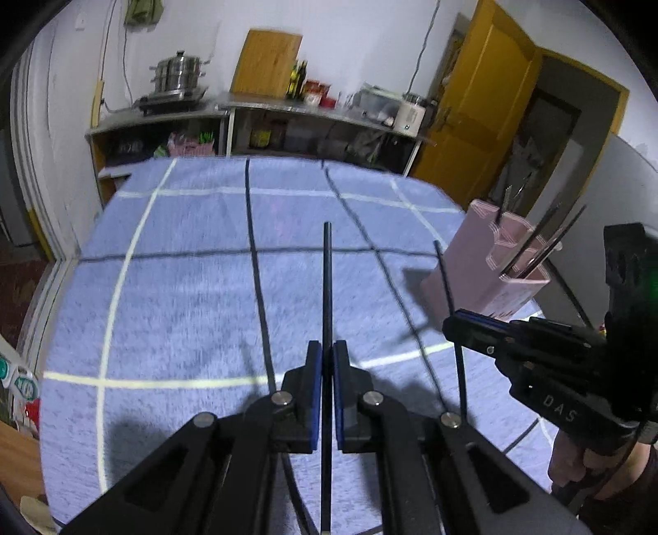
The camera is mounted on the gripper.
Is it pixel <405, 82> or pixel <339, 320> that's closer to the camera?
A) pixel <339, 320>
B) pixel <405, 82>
A
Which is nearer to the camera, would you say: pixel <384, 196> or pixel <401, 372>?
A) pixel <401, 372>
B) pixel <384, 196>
A
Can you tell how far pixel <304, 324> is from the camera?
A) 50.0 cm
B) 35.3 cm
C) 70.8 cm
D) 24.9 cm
D
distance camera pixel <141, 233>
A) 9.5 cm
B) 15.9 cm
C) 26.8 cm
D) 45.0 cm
C
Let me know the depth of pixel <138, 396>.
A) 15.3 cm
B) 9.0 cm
A
